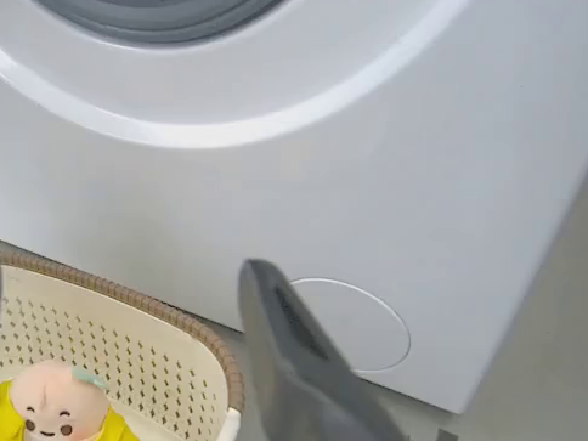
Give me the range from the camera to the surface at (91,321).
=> 492 mm
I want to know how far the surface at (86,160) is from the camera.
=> 519 mm
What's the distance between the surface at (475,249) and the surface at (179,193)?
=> 221 mm
